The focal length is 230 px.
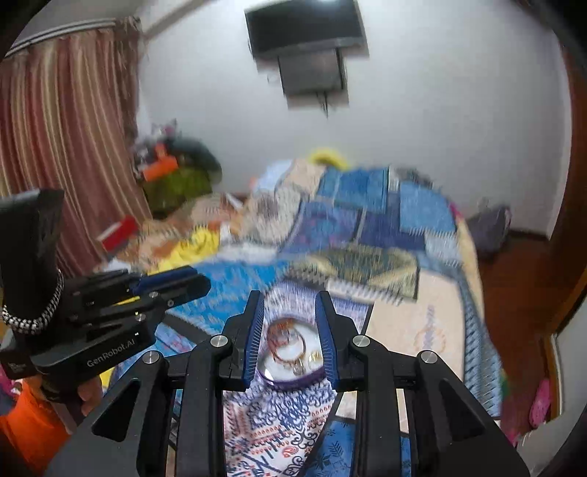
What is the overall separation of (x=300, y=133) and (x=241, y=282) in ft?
4.392

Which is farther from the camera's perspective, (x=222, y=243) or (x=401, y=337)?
(x=222, y=243)

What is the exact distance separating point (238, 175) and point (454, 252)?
1689 millimetres

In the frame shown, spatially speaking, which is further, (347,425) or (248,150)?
(248,150)

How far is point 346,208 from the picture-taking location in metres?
0.726

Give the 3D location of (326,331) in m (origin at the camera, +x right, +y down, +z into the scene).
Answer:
(0.017, 0.038, 0.090)

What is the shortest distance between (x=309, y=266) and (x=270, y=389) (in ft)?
0.748

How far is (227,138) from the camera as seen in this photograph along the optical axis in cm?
165.7

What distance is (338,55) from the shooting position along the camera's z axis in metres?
0.990

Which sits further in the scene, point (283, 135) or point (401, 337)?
point (283, 135)

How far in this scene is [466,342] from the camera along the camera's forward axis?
0.240 m

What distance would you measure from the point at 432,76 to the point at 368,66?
0.415 m

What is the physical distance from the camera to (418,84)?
3.152 feet

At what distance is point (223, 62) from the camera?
4.174ft

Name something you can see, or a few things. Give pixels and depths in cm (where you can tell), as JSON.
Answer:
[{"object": "round purple-rimmed dish", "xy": [289, 383], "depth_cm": 23.2}, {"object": "wall television", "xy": [304, 33]}, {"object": "striped curtain", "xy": [66, 146]}, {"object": "patchwork bedspread", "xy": [396, 330], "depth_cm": 29.5}]

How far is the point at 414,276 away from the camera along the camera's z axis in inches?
14.61

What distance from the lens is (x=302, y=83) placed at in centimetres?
117.0

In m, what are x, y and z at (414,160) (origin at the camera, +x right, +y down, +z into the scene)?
(0.856, -0.548, 1.270)
